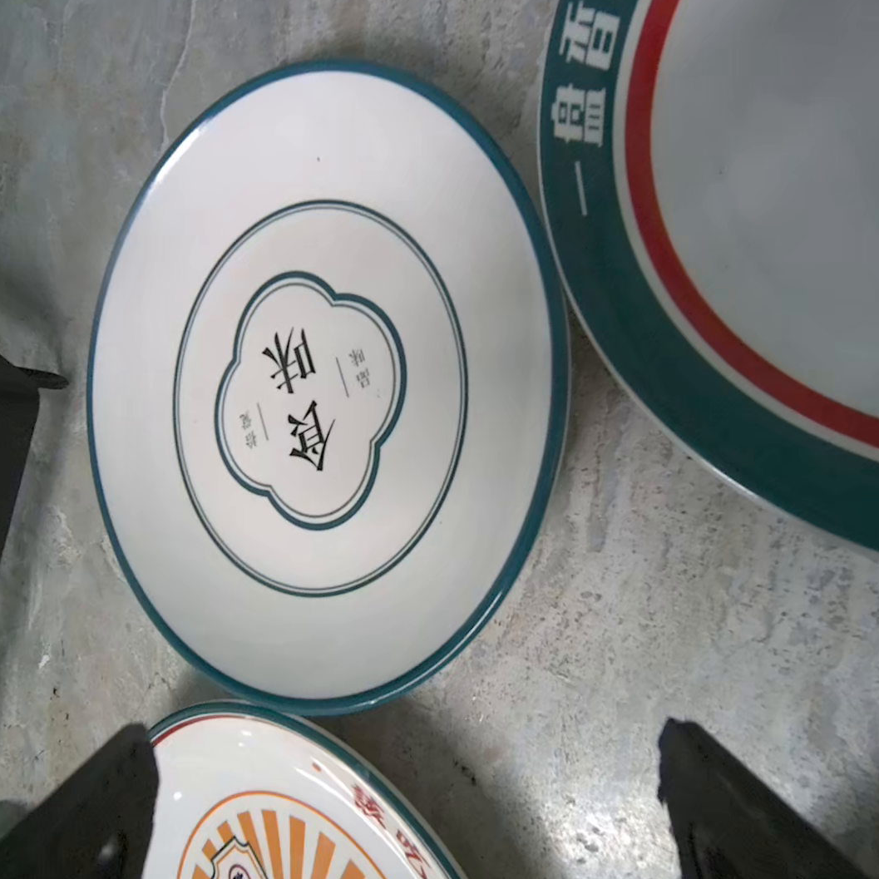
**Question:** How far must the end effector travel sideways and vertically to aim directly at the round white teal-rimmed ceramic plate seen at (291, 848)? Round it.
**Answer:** left: 4 cm; down: 14 cm

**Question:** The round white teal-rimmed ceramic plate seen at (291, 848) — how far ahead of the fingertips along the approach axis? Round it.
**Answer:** 6 cm

